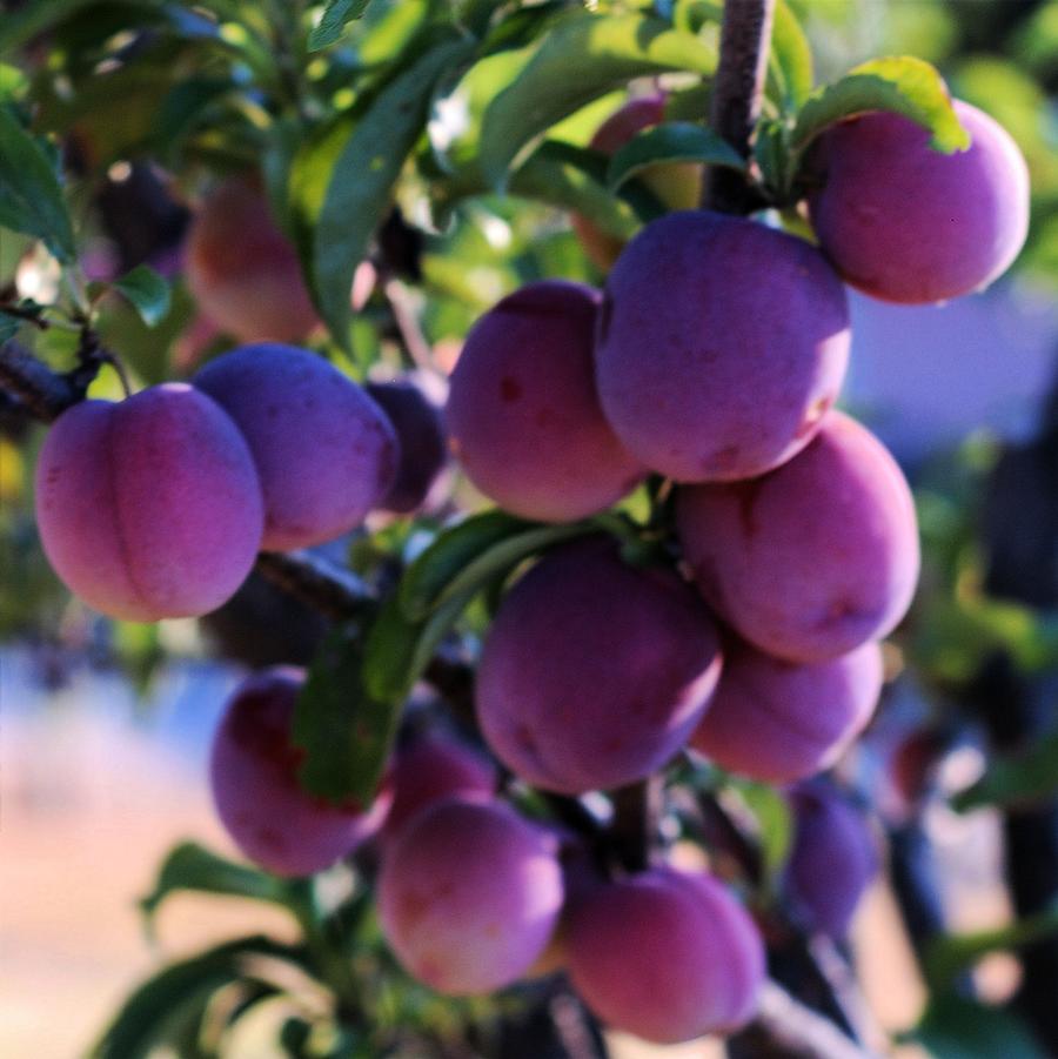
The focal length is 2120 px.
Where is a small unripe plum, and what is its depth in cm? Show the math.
Pixel: (718, 347)
Edge pixels: (690, 481), (747, 220)
Span in pixels = √((747 - 690)² + (481 - 220)²) = 267 px
Physical span ≈ 4.8 cm
Distance from the camera = focal length × physical span / span in pixels = 2120 × 4.8 / 267 = 38.1 cm
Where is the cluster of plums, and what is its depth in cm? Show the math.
Pixel: (581, 612)
Edge pixels: (242, 845), (1025, 182)
Span in pixels = √((1025 - 242)² + (845 - 182)²) = 1026 px
Physical span ≈ 19.7 cm
Distance from the camera = focal length × physical span / span in pixels = 2120 × 19.7 / 1026 = 40.7 cm
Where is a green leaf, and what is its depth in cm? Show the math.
Pixel: (359, 180)
Edge pixels: (316, 307), (450, 39)
Span in pixels = √((450 - 316)² + (307 - 39)²) = 300 px
Physical span ≈ 6.1 cm
Distance from the camera = focal length × physical span / span in pixels = 2120 × 6.1 / 300 = 43.1 cm
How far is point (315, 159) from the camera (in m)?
0.456
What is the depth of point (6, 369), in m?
0.363
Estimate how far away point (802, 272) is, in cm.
38.3
